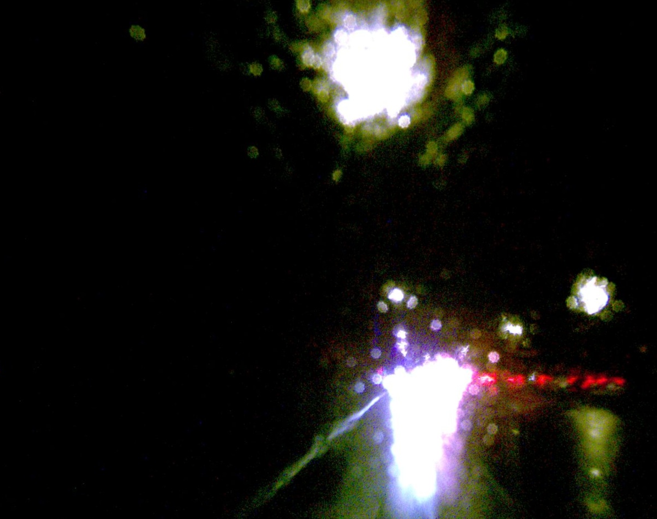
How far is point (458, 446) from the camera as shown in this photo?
1037 centimetres

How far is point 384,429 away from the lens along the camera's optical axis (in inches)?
558

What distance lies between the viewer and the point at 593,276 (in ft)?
249

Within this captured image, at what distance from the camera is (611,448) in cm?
903

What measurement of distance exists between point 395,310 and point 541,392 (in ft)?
69.0

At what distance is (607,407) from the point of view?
16.6 meters

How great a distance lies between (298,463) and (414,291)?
68.0 feet

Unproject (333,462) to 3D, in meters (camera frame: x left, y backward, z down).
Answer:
(-0.02, -9.03, 3.74)

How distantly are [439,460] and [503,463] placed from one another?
1234 millimetres

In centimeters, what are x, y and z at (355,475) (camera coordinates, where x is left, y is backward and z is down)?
(-39, -764, 342)

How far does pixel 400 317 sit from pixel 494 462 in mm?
40807

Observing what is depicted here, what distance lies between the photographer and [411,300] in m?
29.8

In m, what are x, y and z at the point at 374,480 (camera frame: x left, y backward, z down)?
(-0.65, -7.08, 3.27)

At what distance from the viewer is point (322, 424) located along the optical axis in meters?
14.4

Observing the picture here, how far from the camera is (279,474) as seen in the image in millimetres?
7550

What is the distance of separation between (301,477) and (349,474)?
2.65 ft

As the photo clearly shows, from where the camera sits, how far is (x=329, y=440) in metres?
11.2
